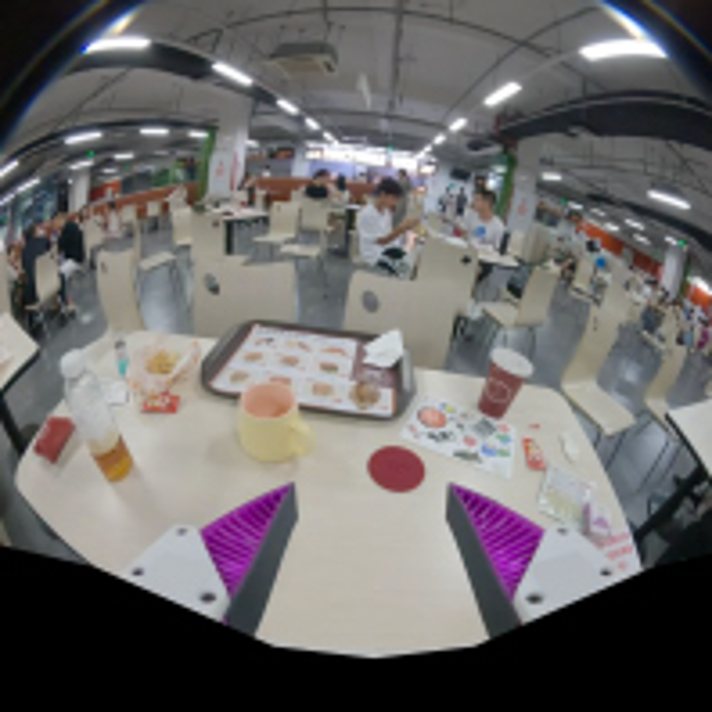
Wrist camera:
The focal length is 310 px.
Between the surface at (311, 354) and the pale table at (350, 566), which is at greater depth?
surface at (311, 354)
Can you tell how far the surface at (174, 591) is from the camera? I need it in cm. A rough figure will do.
5
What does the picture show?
A gripper with purple ribbed fingers reaches over a pale table with a tray, cups, a bottle and other small items, in a busy food court with people and chairs in the background.
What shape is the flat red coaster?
It is round.
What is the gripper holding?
The gripper is open and isn't holding anything.
